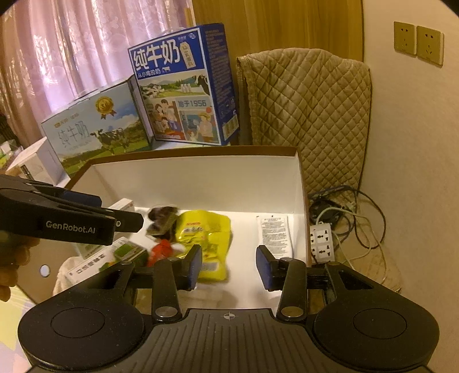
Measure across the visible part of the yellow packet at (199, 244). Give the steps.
Real span ≈ 7.0 cm
Edge pixels: (179, 242), (228, 247)
Span in pixels = √((228 − 179)² + (247 − 242)²) = 49 px
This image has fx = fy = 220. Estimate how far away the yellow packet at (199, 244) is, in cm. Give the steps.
Depth = focal length × real span ÷ span in pixels = 220 × 7.0 ÷ 49 = 31.4 cm
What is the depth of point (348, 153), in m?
0.64
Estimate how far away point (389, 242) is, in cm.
56.9
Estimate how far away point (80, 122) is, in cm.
42.0
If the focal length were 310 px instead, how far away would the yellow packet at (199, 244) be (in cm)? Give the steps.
Depth = focal length × real span ÷ span in pixels = 310 × 7.0 ÷ 49 = 44.3 cm
